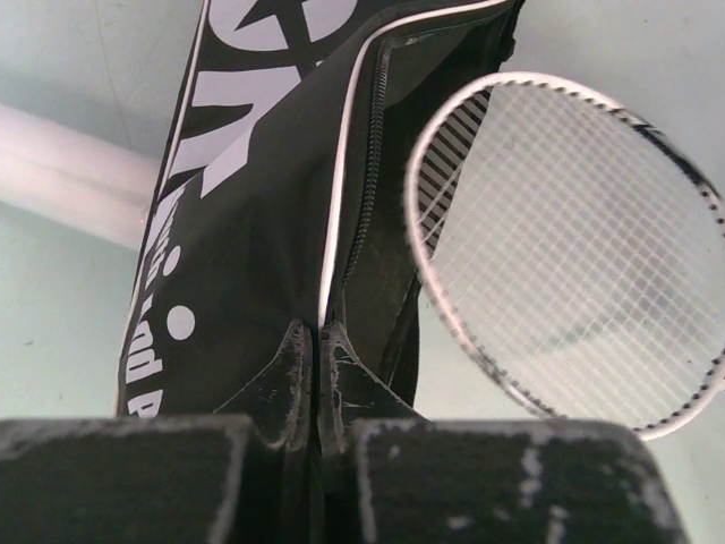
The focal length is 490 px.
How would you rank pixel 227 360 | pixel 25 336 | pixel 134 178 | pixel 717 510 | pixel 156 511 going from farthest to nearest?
pixel 717 510
pixel 25 336
pixel 134 178
pixel 227 360
pixel 156 511

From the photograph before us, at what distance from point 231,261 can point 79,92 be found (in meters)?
0.301

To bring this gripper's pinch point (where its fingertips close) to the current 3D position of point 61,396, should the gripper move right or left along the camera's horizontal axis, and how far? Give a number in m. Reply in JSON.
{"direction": "left", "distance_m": 0.205}

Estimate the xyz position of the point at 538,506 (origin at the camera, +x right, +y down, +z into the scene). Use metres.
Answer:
(0.011, 0.015, 0.032)

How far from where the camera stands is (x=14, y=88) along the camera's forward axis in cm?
36.0

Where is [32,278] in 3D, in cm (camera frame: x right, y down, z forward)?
(-24.7, 0.5, 34.3)

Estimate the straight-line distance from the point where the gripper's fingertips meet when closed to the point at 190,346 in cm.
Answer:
5.6

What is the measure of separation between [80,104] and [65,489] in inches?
16.52

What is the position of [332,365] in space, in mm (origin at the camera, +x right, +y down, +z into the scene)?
(-7, 20, 105)

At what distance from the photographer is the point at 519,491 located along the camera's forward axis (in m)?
0.032

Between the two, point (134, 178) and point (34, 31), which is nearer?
point (134, 178)

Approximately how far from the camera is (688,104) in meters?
0.444

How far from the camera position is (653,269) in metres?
0.418

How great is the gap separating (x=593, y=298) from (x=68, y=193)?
0.399m

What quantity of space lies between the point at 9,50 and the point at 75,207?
16.9 centimetres

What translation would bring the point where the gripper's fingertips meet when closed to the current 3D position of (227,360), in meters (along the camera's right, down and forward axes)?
(-0.033, 0.012, 0.014)

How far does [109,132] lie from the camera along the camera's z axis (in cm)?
36.6

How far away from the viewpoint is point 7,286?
13.34 inches

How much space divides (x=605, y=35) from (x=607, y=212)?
15.9 centimetres

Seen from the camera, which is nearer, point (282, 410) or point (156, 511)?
point (156, 511)

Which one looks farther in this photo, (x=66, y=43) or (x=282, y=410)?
(x=66, y=43)

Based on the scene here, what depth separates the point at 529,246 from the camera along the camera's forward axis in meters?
0.403

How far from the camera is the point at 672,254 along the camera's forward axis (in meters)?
0.421

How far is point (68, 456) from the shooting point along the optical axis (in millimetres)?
31

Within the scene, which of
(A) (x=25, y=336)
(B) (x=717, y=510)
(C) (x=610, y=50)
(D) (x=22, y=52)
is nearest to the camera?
(A) (x=25, y=336)

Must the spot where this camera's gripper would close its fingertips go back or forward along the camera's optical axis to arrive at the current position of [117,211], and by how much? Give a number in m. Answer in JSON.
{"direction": "forward", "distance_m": 0.164}

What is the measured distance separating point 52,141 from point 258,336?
0.248 m
